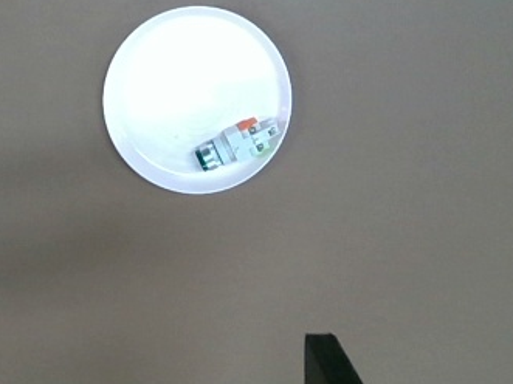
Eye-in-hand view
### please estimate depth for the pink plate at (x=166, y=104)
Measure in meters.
0.602 meters

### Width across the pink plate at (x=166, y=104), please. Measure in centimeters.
18.6 centimeters

